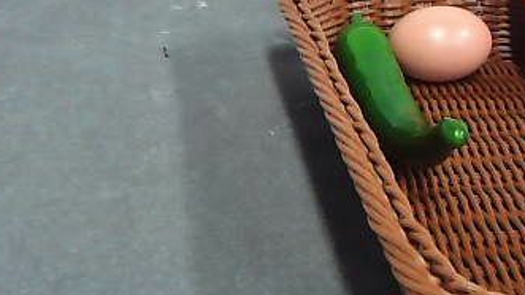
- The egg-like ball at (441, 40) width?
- ~5.9 centimeters
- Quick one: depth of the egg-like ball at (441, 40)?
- ~41.1 centimeters
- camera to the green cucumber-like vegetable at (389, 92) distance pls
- ~36.1 centimeters
